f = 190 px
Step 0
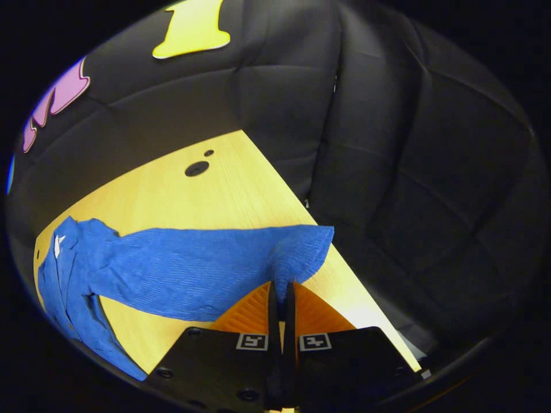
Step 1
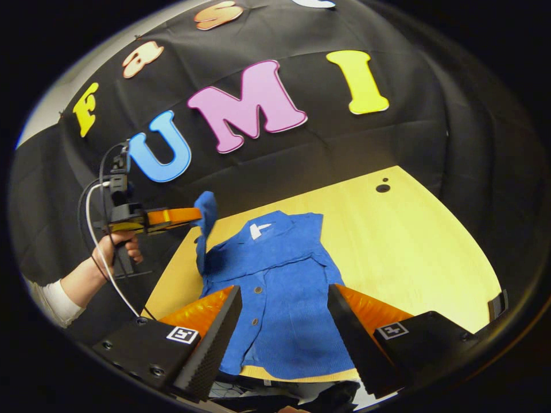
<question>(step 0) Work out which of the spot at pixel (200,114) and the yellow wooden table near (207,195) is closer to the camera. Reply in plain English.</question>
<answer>The yellow wooden table near (207,195) is closer to the camera.</answer>
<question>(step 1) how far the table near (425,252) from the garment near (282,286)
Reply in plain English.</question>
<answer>Straight line: 14.3 inches.</answer>
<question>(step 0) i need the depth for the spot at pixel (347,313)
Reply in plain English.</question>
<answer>The spot at pixel (347,313) sits about 5.7 inches away.</answer>
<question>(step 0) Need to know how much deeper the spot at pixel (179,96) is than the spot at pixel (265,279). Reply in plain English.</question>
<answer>It's 5.1 inches farther away.</answer>
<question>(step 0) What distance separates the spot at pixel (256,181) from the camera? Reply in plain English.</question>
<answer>Estimated at 12.2 inches.</answer>
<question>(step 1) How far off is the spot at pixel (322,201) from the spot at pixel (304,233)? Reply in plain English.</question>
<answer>7.9 inches or so.</answer>
